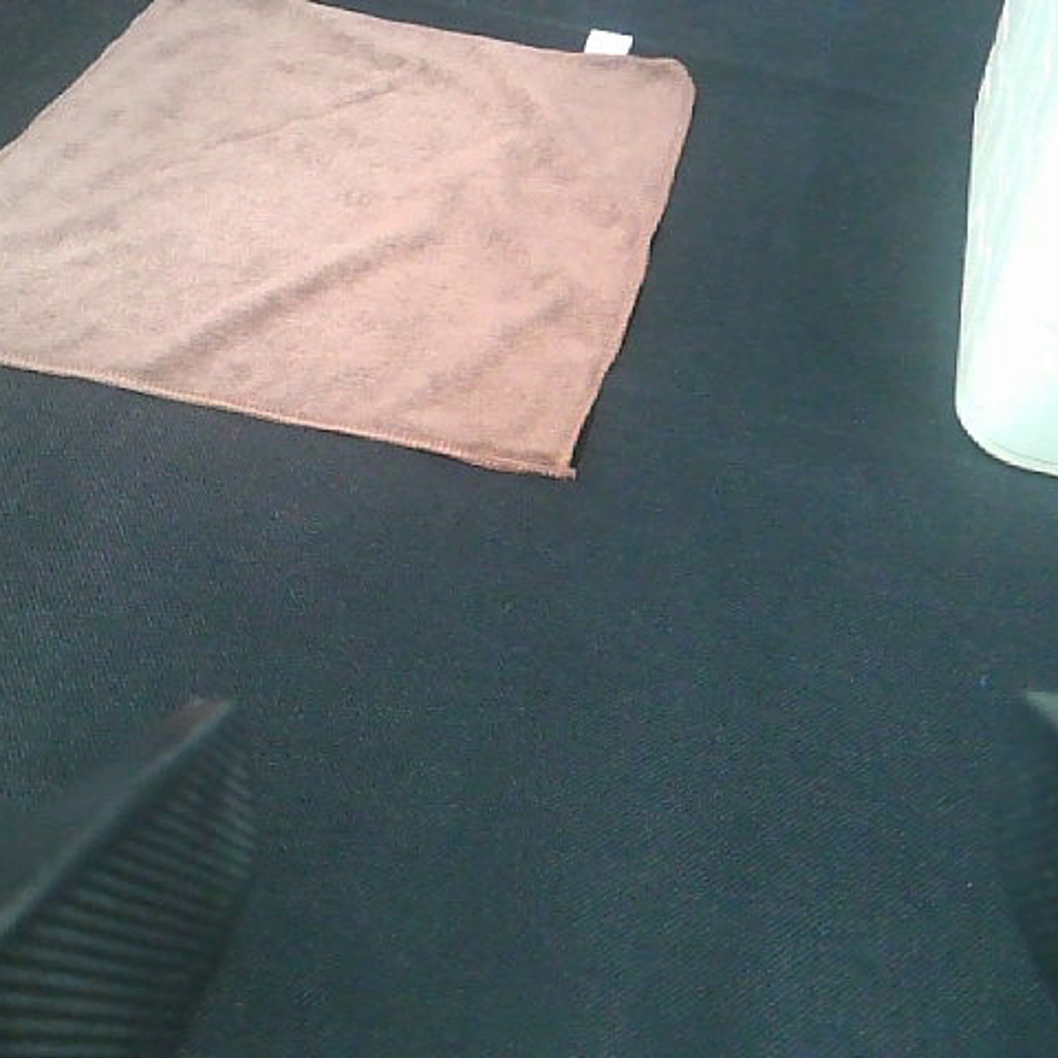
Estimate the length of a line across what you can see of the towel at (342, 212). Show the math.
True span ≈ 33.4 cm
Endpoints: (11, 143), (643, 276)
Span in the image = √((643 - 11)² + (276 - 143)²) = 646 px
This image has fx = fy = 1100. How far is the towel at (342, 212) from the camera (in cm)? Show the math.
Distance = focal length × true span / span in the image = 1100 × 33.4 / 646 = 56.9 cm
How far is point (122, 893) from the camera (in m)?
0.090
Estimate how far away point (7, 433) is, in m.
0.453
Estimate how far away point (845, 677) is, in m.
0.408
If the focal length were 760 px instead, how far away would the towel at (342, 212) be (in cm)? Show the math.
Distance = focal length × true span / span in the image = 760 × 33.4 / 646 = 39.3 cm
